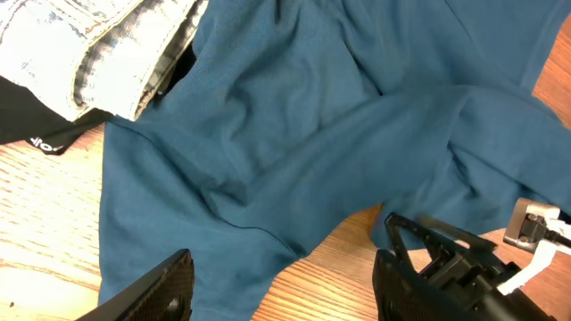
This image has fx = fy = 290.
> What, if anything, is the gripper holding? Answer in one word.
Nothing
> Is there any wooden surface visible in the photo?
Yes, there is.
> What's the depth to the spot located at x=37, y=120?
0.226 meters
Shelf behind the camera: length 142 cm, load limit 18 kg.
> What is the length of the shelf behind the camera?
The shelf is 142 cm long.
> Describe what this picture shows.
A rumpled dark blue-green cloth lies on a wooden surface beside a pale patterned cloth and a black item, with black gripper fingers at the bottom edge and a dark mechanical part with a white cable at the lower right.
